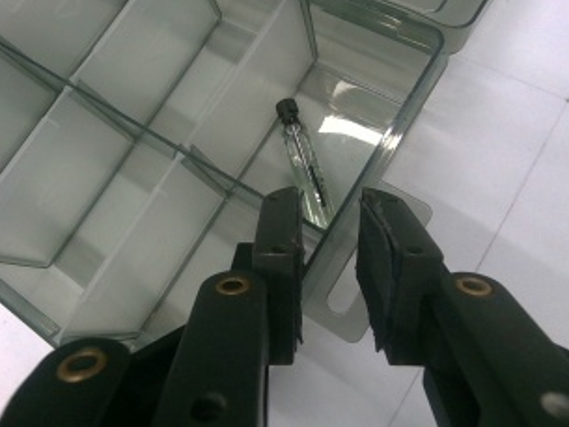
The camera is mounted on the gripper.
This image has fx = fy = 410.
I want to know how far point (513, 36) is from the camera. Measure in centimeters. 14.8 cm
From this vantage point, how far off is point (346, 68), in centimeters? 15.7 cm
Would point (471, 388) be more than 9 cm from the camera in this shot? no
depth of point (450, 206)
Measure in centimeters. 13.9 cm
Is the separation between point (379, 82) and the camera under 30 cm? yes
